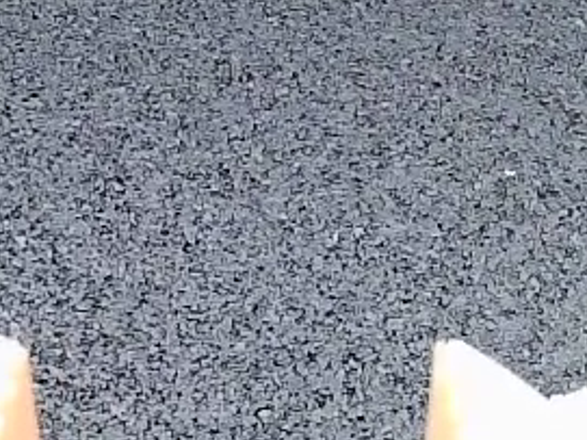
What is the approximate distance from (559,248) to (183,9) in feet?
0.35

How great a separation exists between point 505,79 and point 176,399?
0.383ft

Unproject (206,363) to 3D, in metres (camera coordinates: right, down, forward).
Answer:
(-0.017, 0.028, 0.236)

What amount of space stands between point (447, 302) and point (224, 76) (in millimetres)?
75

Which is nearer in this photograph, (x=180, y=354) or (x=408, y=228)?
(x=180, y=354)

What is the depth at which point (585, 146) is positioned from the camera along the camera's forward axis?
27.8 cm

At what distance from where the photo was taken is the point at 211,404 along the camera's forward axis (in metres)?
0.23

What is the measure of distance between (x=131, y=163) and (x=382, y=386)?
2.90 inches

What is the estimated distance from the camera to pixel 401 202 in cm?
26.3

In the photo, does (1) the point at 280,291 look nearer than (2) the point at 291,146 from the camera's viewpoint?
Yes

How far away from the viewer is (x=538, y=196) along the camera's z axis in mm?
268

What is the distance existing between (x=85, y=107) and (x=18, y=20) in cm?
3.2

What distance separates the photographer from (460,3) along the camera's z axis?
300mm

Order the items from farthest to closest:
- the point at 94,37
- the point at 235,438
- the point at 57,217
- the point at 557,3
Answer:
1. the point at 557,3
2. the point at 94,37
3. the point at 57,217
4. the point at 235,438

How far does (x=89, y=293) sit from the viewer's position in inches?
9.48

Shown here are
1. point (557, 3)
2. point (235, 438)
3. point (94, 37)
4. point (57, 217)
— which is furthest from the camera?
point (557, 3)

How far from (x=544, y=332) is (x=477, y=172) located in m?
0.04

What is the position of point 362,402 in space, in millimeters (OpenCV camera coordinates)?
(14, 36, 235)

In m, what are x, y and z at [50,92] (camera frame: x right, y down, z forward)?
(-0.055, -0.029, 0.268)

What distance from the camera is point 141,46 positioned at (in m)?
0.28

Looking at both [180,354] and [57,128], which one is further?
[57,128]

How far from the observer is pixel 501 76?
0.29 m

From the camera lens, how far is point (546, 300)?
25.3 cm
